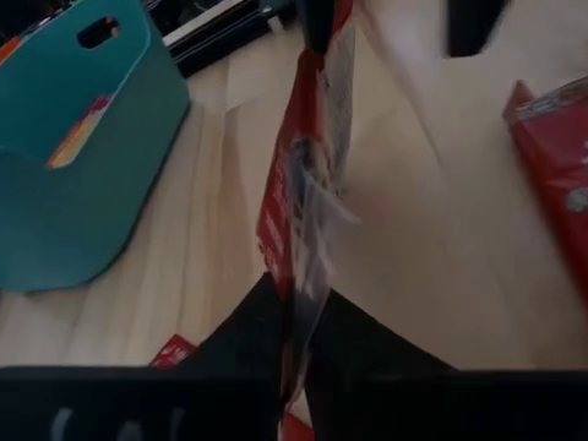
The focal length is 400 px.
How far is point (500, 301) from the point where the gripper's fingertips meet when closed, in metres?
0.09

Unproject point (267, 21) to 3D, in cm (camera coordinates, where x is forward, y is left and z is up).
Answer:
(39.6, 2.7, 19.9)

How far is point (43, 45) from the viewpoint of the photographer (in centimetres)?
39.4

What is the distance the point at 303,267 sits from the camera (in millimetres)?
92

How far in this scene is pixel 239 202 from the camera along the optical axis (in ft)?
0.88

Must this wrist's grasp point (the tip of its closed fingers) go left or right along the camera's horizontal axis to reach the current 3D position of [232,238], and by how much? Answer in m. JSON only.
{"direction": "left", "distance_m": 0.039}

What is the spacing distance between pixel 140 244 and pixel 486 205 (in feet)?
0.74

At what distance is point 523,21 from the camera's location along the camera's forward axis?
25.4 centimetres

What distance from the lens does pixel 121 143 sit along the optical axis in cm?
28.8

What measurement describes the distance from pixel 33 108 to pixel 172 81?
0.553ft

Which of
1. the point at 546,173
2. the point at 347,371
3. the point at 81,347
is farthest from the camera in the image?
the point at 81,347

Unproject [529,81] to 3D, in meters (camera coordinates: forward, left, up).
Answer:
(0.223, -0.125, 0.074)

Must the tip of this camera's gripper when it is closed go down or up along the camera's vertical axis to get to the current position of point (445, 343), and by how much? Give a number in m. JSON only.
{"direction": "down", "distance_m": 0.027}

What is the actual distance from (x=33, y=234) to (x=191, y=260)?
10.1 cm

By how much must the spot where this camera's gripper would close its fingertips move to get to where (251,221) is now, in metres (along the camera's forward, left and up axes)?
(0.141, 0.027, 0.020)

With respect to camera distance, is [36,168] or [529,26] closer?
[36,168]

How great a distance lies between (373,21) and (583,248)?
0.26m

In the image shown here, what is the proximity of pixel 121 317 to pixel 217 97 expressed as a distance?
0.23 meters

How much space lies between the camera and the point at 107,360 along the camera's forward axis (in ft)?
0.75

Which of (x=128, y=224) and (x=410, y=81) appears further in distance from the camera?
(x=128, y=224)

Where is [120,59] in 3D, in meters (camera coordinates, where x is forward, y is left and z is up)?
(0.401, 0.182, 0.169)

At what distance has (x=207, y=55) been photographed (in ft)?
1.42

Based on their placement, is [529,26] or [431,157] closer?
[431,157]

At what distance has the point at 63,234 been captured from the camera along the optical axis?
0.811 ft

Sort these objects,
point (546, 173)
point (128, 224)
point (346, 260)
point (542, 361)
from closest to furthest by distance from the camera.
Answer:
1. point (542, 361)
2. point (546, 173)
3. point (346, 260)
4. point (128, 224)

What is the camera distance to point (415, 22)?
30.6 cm

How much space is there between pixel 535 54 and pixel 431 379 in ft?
0.82
